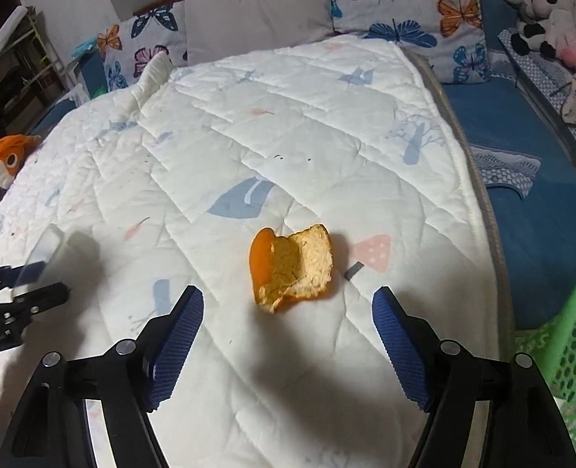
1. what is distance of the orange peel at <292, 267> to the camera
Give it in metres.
0.147 m
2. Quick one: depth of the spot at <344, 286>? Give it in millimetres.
151 mm
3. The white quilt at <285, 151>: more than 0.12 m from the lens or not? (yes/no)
yes
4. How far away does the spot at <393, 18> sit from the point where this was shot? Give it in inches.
26.1 in
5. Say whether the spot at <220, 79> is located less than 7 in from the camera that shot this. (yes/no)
no
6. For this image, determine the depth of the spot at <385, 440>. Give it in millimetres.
101 mm
